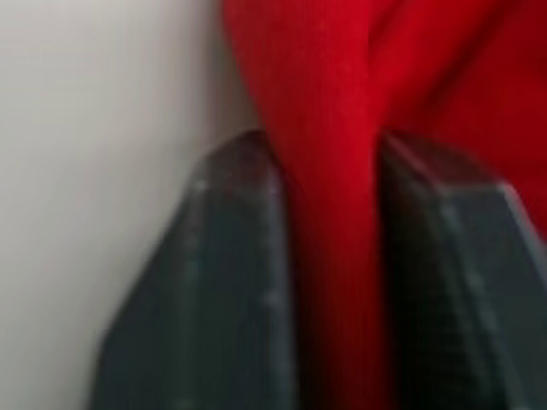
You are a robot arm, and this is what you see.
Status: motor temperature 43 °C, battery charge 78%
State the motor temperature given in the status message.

43 °C

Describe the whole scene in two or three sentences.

Two dark gripper fingers reach up from the bottom of the view, with a fold of bright red cloth between them. More red cloth fills the upper right, and a plain, pale surface is on the left. The picture is quite blurry.

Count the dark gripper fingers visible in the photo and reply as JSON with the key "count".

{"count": 2}

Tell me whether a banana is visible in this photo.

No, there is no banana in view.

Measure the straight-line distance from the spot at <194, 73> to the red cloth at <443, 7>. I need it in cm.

Roughly 3.3 cm

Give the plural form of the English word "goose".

Geese

